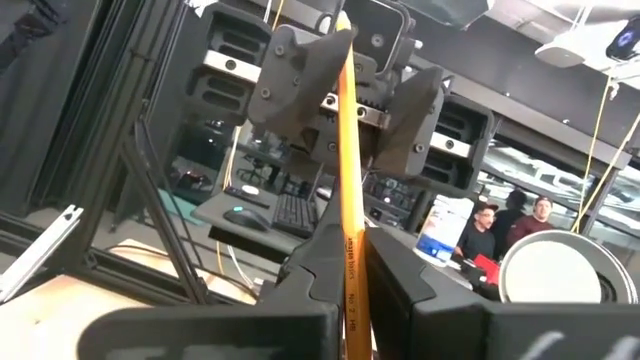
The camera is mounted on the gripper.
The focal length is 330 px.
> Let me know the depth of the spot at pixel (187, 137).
Approx. 342.9 cm
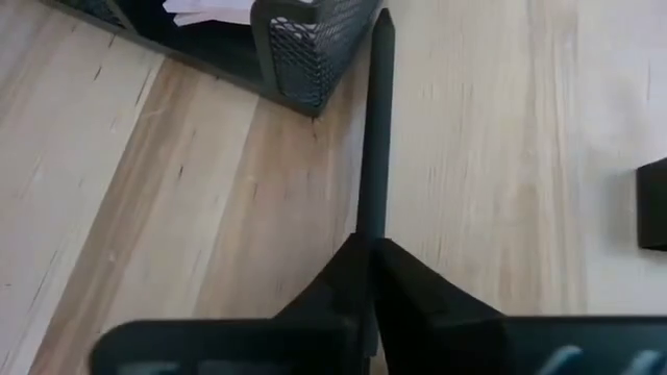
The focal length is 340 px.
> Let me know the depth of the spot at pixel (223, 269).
Approx. 10.5 cm
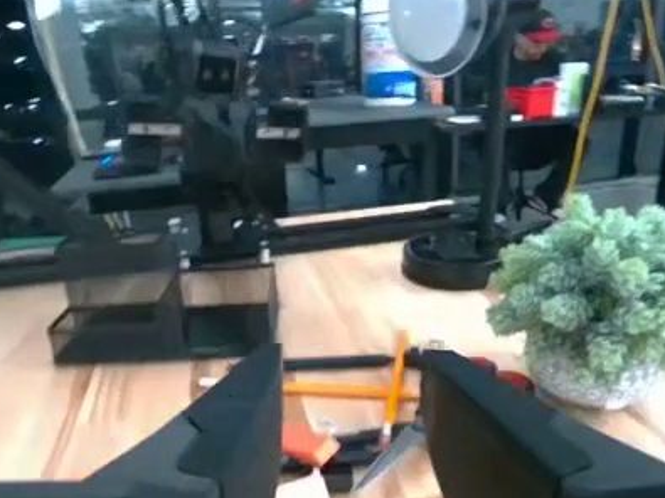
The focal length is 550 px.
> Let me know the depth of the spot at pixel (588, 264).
Approx. 34.6 cm
